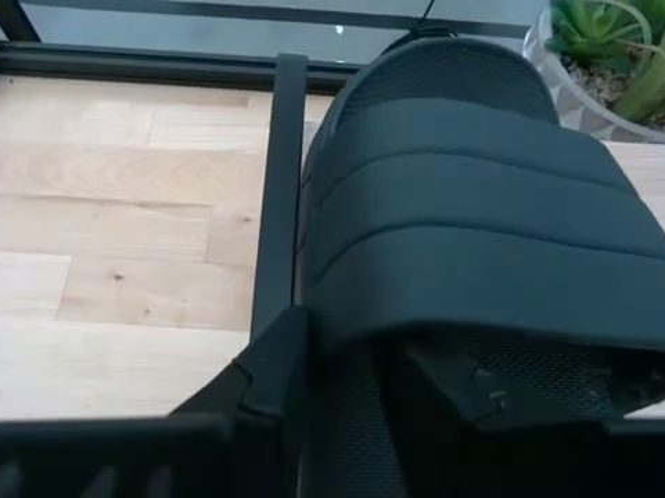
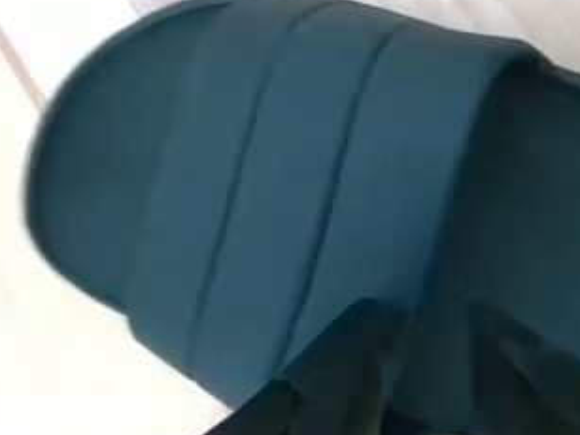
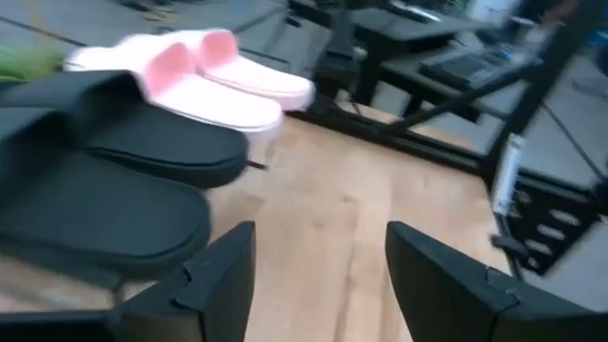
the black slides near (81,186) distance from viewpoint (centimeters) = 23.9
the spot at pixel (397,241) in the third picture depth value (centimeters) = 9.7
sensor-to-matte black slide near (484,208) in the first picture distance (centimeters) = 10.2
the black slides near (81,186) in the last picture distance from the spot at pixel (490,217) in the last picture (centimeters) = 62.6
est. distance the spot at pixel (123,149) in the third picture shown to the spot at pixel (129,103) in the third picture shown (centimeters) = 6.6
